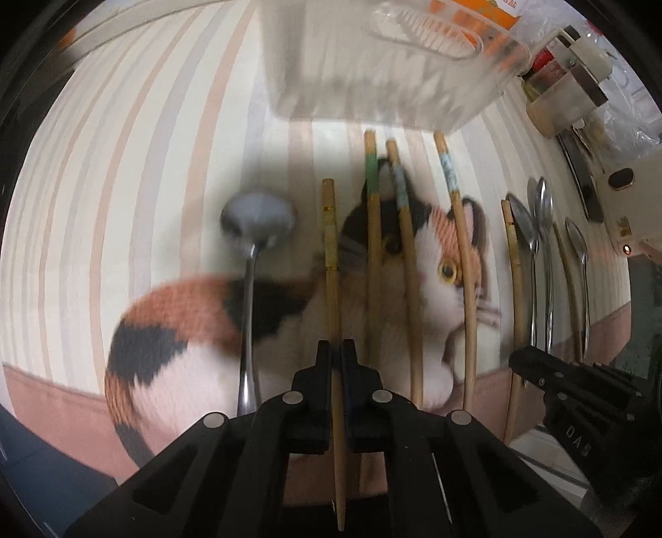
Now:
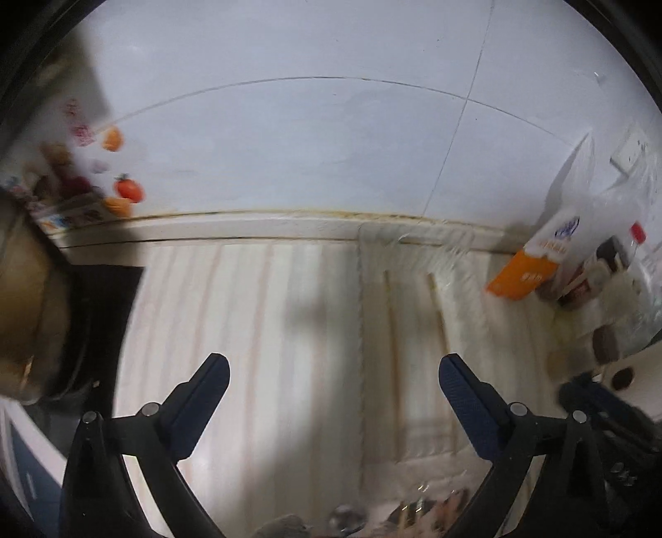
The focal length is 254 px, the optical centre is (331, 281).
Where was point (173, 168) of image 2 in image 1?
out of view
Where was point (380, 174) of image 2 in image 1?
out of view
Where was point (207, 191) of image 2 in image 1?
out of view
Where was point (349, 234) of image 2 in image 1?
out of view
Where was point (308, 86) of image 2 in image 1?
out of view
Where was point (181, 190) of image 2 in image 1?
out of view
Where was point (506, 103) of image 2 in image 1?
out of view
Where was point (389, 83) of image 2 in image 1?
out of view
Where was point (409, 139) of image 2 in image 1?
out of view
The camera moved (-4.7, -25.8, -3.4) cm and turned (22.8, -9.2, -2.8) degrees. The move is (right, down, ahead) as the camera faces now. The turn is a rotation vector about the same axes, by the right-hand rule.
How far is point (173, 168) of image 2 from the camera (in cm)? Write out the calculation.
Same point in image 1: out of view, so can't triangulate
Estimated depth ≈ 25.9 cm
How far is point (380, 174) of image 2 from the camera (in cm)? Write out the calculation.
Same point in image 1: out of view, so can't triangulate
Estimated depth ≈ 27.6 cm
